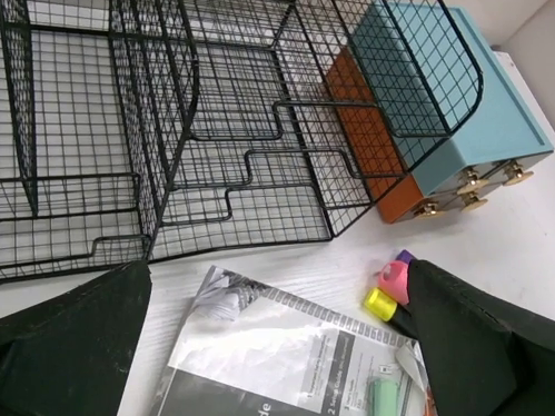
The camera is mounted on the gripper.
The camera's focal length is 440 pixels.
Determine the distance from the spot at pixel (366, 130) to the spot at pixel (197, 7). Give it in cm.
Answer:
27.7cm
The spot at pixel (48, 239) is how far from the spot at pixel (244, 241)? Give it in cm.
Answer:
18.8cm
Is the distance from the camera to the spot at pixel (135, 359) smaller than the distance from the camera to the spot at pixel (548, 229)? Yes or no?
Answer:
yes
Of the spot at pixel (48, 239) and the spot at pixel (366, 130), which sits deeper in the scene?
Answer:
the spot at pixel (366, 130)
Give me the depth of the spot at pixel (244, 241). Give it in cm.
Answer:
47.2cm
